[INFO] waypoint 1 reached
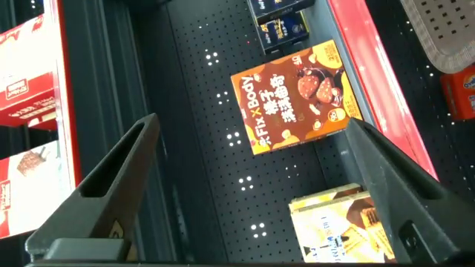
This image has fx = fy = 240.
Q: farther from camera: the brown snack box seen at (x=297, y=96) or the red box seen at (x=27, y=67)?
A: red box
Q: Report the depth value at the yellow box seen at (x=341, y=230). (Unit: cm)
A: 35.3
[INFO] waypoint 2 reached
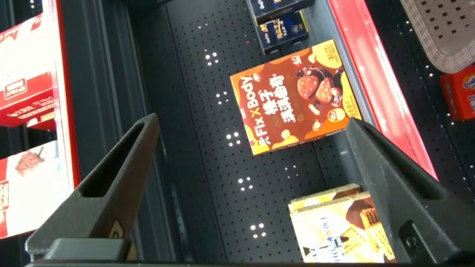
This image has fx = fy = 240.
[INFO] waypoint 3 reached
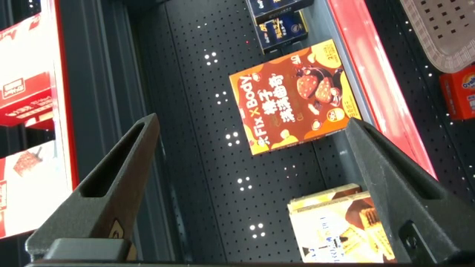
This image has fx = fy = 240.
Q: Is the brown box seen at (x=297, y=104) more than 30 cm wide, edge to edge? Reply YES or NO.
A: NO
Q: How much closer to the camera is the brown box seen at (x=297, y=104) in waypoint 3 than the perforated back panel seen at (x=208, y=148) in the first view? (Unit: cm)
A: 25.8
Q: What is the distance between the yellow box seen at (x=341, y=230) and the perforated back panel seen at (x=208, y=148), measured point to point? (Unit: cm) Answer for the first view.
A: 37.2
